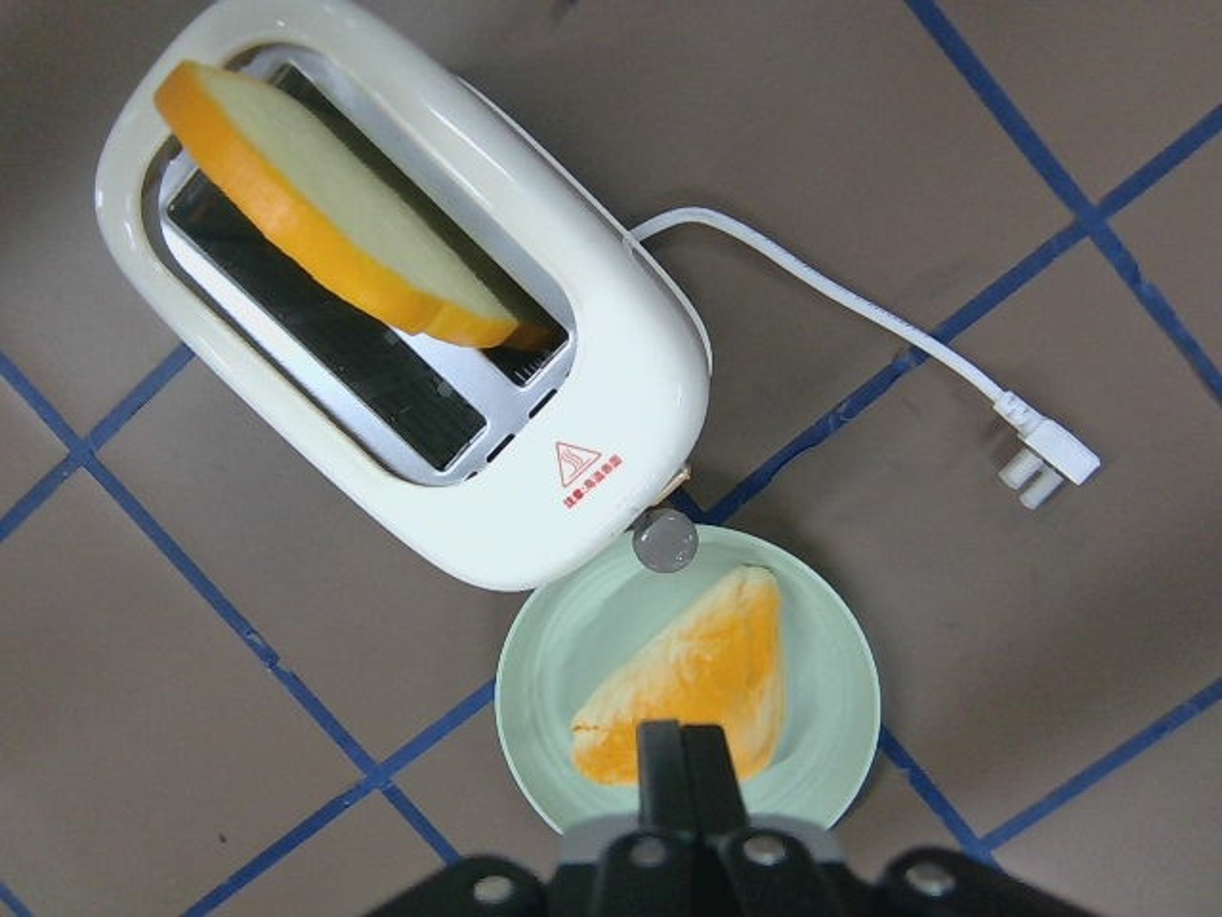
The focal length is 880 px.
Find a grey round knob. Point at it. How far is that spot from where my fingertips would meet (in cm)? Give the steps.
Where the fingertips would meet: at (681, 784), depth ≈ 16.0 cm
Grey round knob: at (663, 533), depth ≈ 32.7 cm
Forward = object depth - fingertip depth = 32.7 - 16.0 = 16.7 cm
Right of the fingertips ≈ 0.5 cm
Down from the fingertips ≈ -3.0 cm
Distance = √(forward² + right² + down²) = √(16.7² + 0.5² + (-3.0)²) = 17.0 cm
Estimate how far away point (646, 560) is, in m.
0.33
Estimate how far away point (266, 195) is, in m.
0.23
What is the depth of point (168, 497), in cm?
48.4
